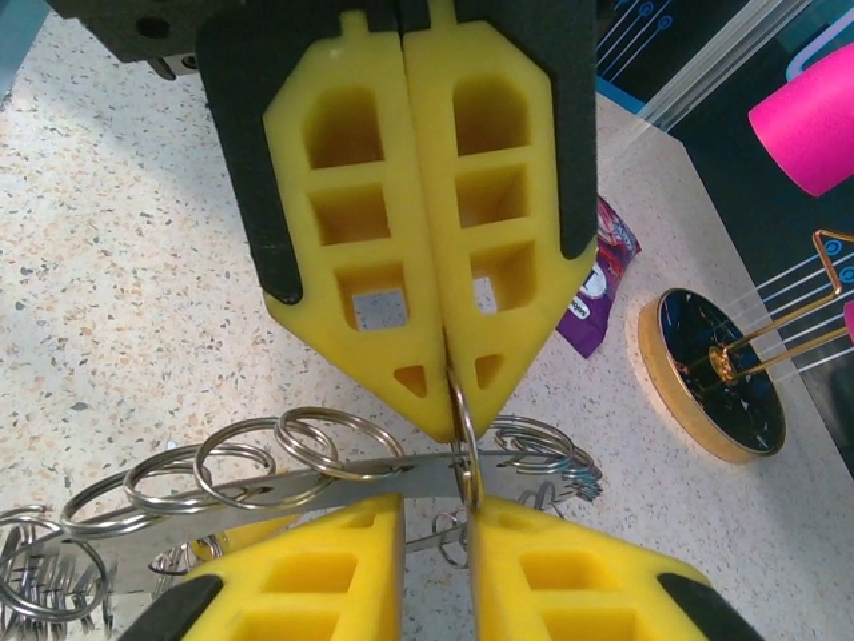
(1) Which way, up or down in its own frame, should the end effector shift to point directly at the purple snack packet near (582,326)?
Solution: down
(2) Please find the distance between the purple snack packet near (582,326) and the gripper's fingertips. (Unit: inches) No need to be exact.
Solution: 12
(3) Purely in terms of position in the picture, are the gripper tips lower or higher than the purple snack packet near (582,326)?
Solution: lower
